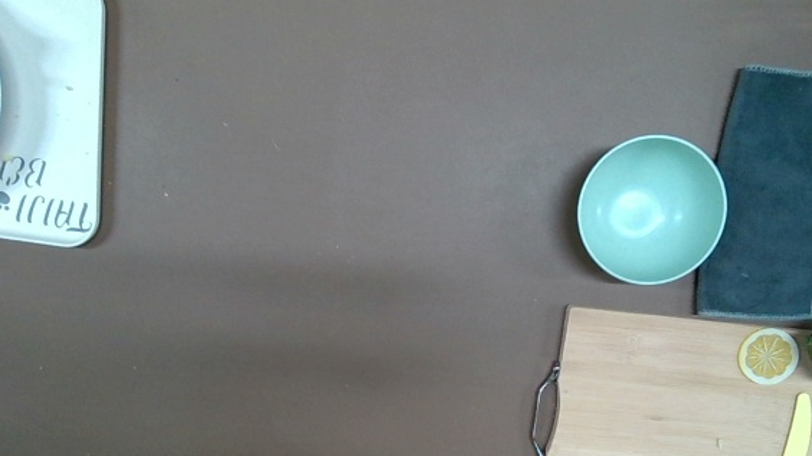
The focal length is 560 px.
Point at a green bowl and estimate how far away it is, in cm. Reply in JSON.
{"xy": [652, 204], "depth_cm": 54.1}
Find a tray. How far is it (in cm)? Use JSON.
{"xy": [668, 439], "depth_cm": 57.8}
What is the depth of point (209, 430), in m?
0.610
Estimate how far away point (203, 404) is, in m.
0.606
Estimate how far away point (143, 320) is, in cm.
59.2
